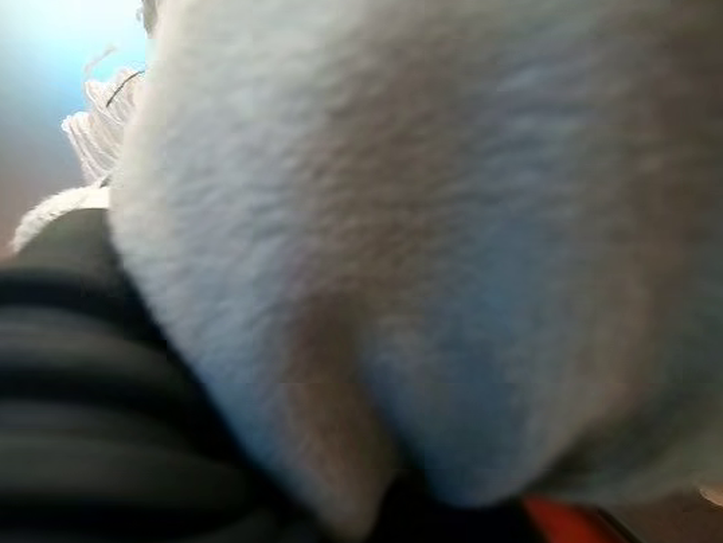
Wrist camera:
(1) The fabric seen at [448, 222] — depth? (in centimeters)
Solution: 5.4 centimeters, roughly.
(2) What is the distance between the camera and the point at [102, 239]? (in centimeters)
Solution: 5.6 centimeters.
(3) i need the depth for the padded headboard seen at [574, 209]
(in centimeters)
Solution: This photo doesn't show any padded headboard.
(4) The point at [469, 53] is how far from the camera? (in centimeters)
Solution: The point at [469, 53] sits about 4.8 centimeters away.
